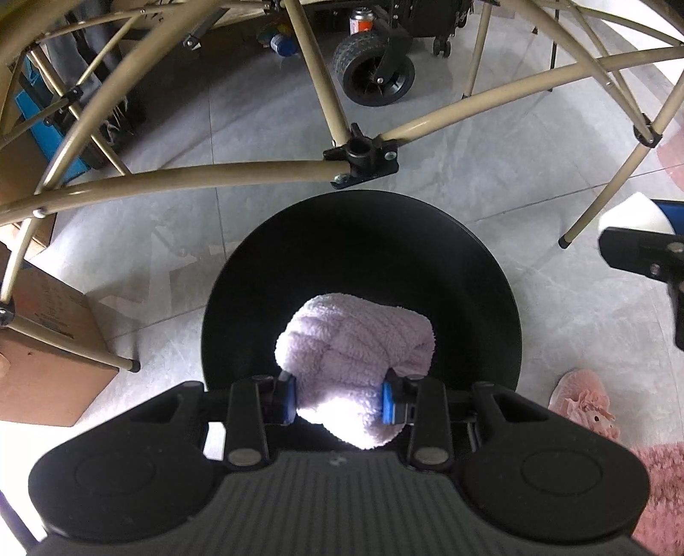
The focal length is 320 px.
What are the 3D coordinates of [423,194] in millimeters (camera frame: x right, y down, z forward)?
(156, -169, 567)

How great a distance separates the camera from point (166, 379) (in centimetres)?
47.1

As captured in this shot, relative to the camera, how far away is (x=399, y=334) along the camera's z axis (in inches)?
5.24

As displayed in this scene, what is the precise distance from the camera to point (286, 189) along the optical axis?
58.8 centimetres

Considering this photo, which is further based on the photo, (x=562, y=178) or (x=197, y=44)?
(x=562, y=178)

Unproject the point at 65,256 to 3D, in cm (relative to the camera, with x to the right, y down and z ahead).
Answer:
(-69.4, -7.1, 58.5)

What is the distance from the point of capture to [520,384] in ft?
1.418

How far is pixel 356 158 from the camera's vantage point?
19.3 centimetres

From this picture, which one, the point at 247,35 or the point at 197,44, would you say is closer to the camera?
the point at 197,44

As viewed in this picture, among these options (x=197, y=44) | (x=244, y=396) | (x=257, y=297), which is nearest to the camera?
(x=244, y=396)

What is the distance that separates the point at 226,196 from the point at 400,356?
56.9 centimetres

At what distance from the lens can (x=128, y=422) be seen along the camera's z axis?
6.3 cm

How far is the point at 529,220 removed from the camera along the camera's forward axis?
1.757ft

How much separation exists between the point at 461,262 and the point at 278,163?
16.0 centimetres

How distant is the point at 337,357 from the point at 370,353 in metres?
0.013

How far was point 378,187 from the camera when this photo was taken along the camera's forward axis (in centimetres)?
57.8

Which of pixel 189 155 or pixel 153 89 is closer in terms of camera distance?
pixel 189 155

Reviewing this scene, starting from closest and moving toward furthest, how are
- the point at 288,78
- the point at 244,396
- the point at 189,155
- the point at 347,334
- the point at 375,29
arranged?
the point at 244,396 → the point at 347,334 → the point at 375,29 → the point at 189,155 → the point at 288,78

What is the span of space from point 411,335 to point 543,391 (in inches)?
17.48

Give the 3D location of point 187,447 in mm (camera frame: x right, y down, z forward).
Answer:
(-33, 36, 58)

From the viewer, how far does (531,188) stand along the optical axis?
22.13 inches

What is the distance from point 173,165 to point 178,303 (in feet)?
1.168

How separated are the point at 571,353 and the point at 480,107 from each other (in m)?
0.469
